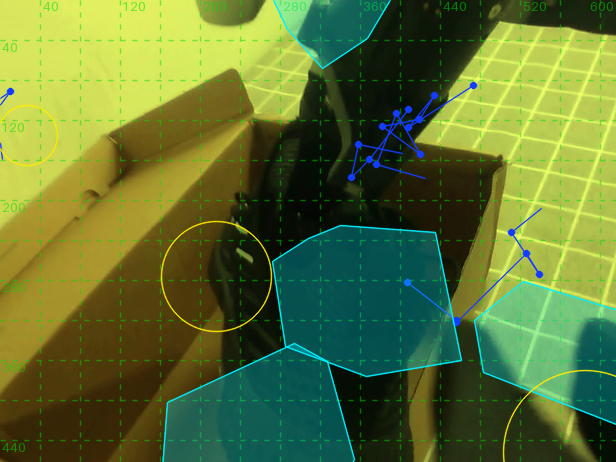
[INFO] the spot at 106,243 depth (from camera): 0.45 m.
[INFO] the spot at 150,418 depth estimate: 0.45 m.
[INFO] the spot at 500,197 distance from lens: 0.44 m.
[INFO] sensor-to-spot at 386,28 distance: 0.22 m.
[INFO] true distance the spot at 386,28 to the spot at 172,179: 0.29 m.
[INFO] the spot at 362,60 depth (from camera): 0.23 m.
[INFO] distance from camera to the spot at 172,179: 0.48 m.
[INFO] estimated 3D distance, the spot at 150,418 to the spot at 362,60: 0.33 m.
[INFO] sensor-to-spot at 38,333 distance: 0.37 m.
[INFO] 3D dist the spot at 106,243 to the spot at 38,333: 0.09 m.
